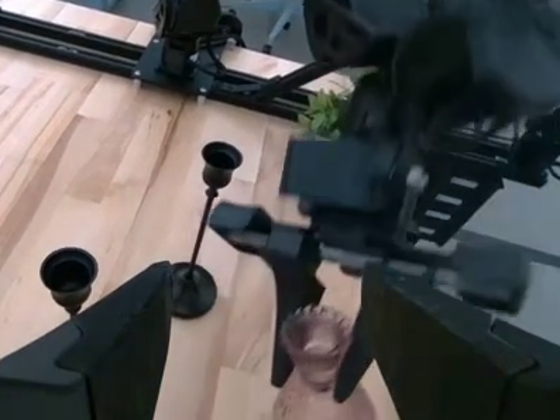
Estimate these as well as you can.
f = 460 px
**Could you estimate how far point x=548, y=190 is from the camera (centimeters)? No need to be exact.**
246 cm

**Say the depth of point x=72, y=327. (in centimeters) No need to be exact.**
7 cm

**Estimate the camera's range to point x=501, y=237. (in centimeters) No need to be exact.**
212 cm

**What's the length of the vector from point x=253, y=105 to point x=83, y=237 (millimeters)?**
364 mm

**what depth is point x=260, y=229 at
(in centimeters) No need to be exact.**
28 cm

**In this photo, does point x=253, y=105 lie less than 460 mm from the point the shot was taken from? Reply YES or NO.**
NO

